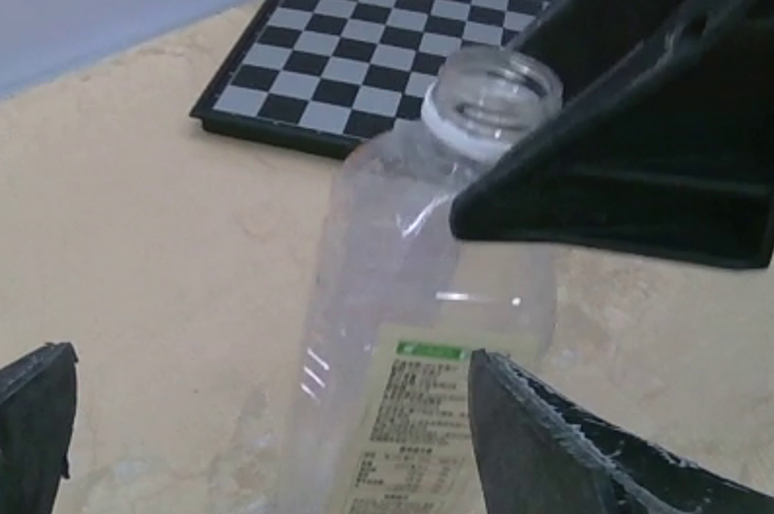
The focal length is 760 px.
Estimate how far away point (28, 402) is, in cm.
12.1
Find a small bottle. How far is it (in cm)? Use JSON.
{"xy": [375, 476], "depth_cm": 27.6}
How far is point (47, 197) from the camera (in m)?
0.562
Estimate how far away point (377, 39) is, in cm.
69.9
